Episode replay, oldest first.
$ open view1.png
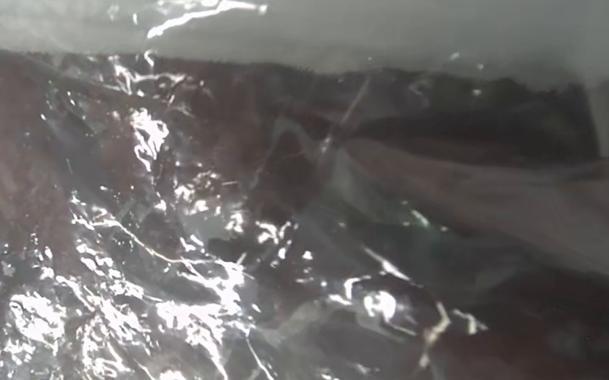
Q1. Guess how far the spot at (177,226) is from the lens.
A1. 0.15 m

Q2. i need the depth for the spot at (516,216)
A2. 0.15 m

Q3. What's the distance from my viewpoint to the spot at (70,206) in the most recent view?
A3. 0.15 m

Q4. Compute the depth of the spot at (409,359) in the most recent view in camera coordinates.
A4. 0.15 m

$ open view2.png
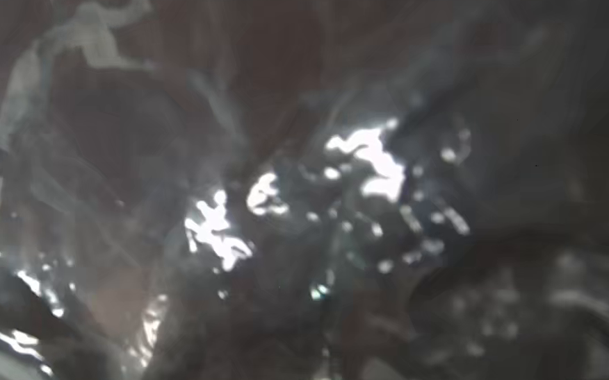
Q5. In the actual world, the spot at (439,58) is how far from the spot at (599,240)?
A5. 0.03 m

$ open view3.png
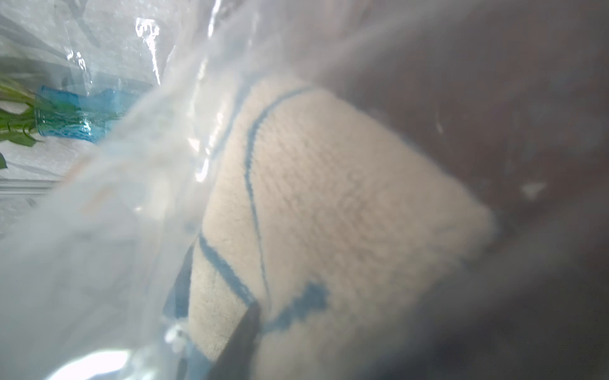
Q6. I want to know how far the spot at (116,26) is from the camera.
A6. 0.35 m

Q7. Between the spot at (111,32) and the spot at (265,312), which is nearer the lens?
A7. the spot at (265,312)

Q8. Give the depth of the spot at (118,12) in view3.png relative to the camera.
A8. 0.34 m

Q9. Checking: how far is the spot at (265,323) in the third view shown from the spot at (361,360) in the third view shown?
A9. 0.04 m

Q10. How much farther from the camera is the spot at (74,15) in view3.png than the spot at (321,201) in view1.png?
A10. 0.18 m

